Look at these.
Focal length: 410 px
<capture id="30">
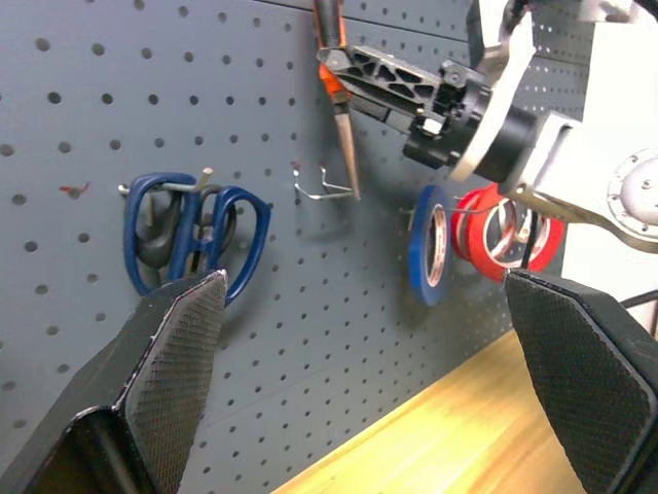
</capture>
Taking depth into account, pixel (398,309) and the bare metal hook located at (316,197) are 16.9cm apart.
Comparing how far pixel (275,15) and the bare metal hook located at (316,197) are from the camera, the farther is the bare metal hook located at (316,197).
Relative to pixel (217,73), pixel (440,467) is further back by 14.0cm.
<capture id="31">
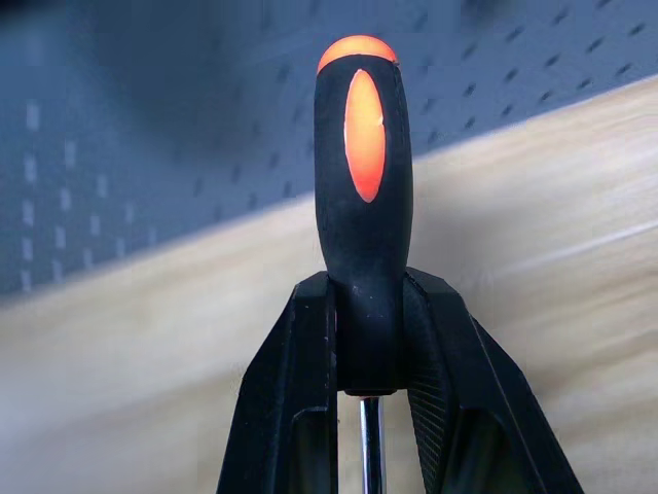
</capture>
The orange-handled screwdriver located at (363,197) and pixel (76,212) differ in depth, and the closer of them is the orange-handled screwdriver located at (363,197).
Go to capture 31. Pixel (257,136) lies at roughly 22.8cm from the camera.
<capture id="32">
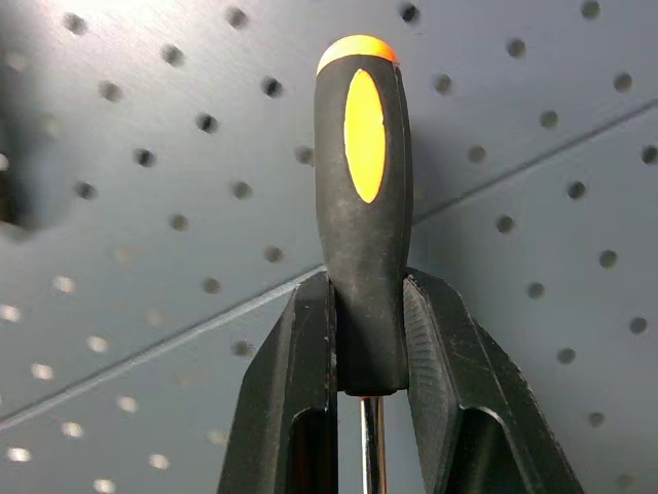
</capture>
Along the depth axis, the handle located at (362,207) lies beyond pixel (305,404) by 2.7cm.
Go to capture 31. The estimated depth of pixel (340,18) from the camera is 18.5cm.
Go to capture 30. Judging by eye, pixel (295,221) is 30.8cm from the camera.
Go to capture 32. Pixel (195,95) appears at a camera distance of 15.2cm.
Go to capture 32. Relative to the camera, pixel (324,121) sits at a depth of 9.3cm.
